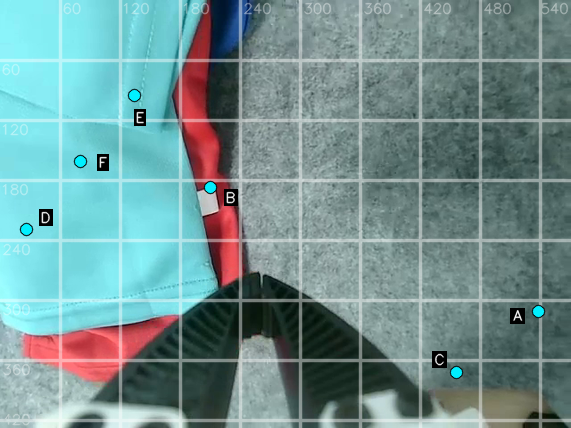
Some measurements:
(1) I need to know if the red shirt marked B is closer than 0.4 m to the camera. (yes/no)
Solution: yes
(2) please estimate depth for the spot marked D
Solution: around 0.188 m
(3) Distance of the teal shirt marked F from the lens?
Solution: around 0.172 m
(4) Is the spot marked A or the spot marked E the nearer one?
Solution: the spot marked E
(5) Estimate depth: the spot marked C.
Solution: around 0.198 m
